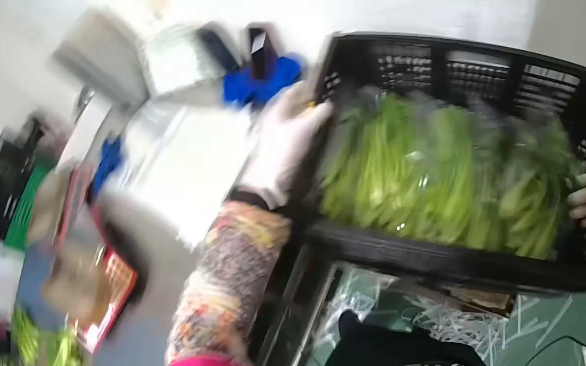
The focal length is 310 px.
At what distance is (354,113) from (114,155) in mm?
798

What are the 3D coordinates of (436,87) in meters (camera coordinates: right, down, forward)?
(0.302, -0.206, 0.573)

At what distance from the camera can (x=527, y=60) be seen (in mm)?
411

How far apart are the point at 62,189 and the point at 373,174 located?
1007mm

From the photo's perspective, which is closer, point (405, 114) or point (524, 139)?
point (524, 139)

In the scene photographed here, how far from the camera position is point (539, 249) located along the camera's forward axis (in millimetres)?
392

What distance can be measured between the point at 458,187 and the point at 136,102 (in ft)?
3.432

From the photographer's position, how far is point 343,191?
578 mm

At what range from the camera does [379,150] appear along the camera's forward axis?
1.889 feet

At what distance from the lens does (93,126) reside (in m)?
1.053

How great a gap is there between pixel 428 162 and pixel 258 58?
0.482m

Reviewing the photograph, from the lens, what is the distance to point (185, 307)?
29.1 centimetres

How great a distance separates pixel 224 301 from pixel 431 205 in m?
0.408

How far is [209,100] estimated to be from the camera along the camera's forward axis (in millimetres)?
833

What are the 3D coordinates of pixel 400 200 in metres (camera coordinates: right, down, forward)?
(0.199, 0.031, 0.538)

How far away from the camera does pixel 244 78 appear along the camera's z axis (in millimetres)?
782

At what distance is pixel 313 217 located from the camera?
1.873 ft

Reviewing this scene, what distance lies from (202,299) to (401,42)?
1.791 ft

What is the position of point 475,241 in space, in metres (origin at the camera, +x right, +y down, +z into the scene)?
(0.322, 0.100, 0.459)
